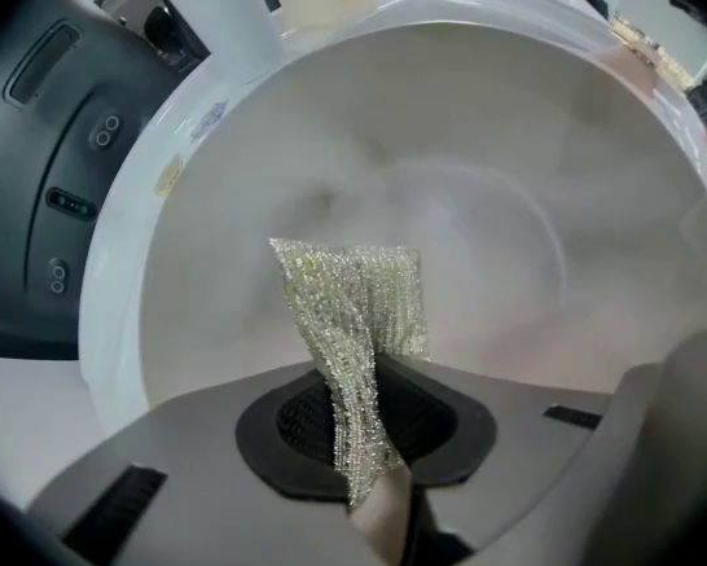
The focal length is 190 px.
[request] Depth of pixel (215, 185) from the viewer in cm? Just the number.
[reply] 10.9
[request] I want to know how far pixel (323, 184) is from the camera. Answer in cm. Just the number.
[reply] 14.3
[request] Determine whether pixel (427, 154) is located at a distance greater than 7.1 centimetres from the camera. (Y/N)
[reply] Y
